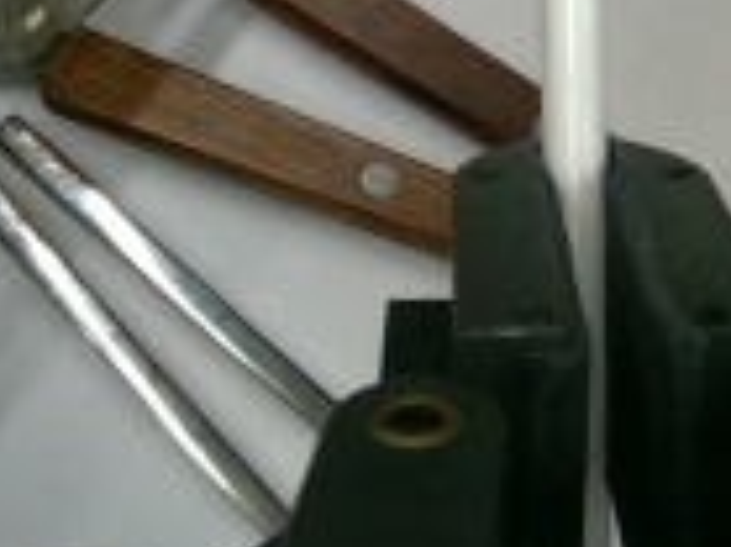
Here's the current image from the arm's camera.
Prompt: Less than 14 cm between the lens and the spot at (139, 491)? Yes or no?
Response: no

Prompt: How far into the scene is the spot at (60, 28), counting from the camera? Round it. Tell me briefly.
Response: Close to 20 cm.

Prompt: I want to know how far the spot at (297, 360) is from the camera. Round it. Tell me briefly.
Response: The depth is 20 cm.

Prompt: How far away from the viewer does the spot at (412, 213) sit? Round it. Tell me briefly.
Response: Maybe 20 cm.

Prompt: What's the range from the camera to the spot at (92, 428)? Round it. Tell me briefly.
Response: Maybe 20 cm.

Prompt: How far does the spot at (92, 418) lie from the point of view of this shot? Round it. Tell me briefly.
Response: Close to 20 cm.

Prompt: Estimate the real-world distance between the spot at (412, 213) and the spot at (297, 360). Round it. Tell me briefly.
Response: I get 3 cm.

